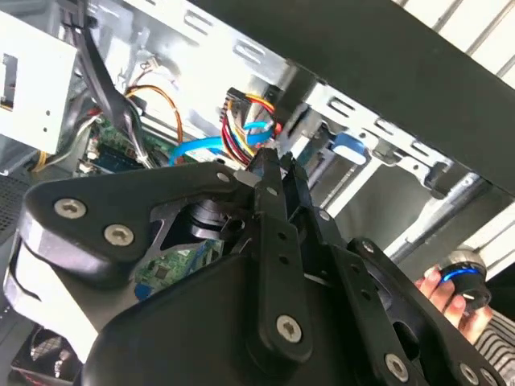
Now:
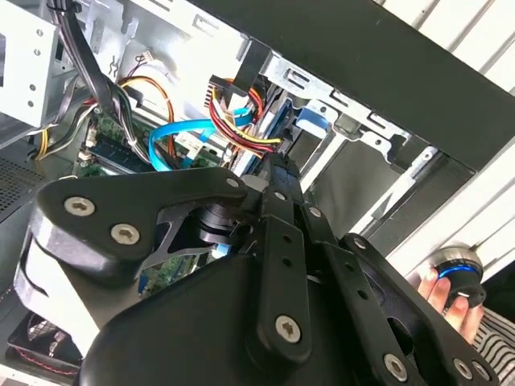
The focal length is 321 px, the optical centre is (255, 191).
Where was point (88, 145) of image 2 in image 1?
[90, 157]
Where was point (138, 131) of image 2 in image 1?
[148, 145]
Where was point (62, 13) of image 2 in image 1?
[78, 30]
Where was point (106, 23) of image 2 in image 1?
[115, 32]
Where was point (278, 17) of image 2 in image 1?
[330, 45]
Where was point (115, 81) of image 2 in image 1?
[123, 93]
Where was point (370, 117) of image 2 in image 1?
[413, 144]
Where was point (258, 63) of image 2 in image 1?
[301, 89]
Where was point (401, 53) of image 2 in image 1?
[454, 83]
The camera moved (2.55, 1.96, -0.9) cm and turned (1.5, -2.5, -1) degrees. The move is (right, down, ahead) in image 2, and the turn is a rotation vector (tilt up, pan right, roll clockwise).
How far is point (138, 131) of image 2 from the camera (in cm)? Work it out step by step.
Same point in image 1: (148, 145)
Lens distortion: small
Corrected for the turn = (148, 145) rotated by (-1.5, 2.5, 1) degrees = (164, 152)
Parallax in x = 164 - 138 = 26 px
Pixels from centre = 164 - 255 = -91 px
Depth = (focal length × move right - pixels from centre × move ahead) / parallax = (321 × 2.55 - (-91) × (-0.9)) / 26 = (818.55 - 81.9) / 26 = 736.65 / 26 = 28.3 cm
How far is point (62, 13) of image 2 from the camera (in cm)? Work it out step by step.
Same point in image 1: (78, 30)
Lens distortion: small
Corrected for the turn = (78, 30) rotated by (-1.5, 2.5, 1) degrees = (101, 41)
Parallax in x = 101 - 62 = 39 px
Pixels from centre = 101 - 255 = -154 px
Depth = (focal length × move right - pixels from centre × move ahead) / parallax = (321 × 2.55 - (-154) × (-0.9)) / 39 = (818.55 - 138.6) / 39 = 679.95 / 39 = 17.4 cm
